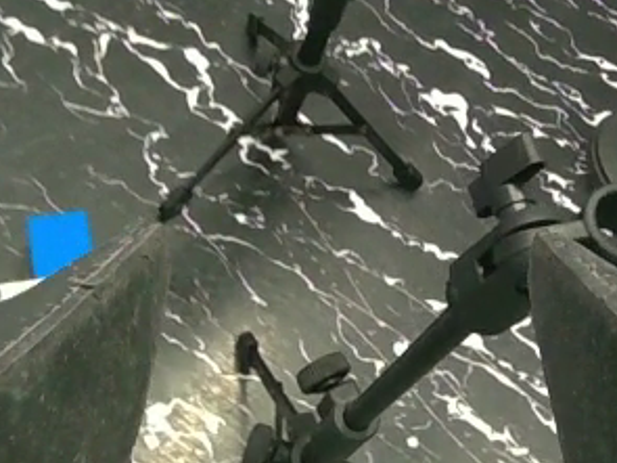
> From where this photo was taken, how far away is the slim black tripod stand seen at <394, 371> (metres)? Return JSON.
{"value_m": 0.28}
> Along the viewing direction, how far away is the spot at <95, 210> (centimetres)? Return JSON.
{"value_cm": 52}
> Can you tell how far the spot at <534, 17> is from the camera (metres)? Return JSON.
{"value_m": 0.70}
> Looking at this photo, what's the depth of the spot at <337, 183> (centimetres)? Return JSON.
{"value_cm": 57}
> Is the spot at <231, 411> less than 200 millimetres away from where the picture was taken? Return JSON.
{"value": false}
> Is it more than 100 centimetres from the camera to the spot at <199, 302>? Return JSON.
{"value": false}
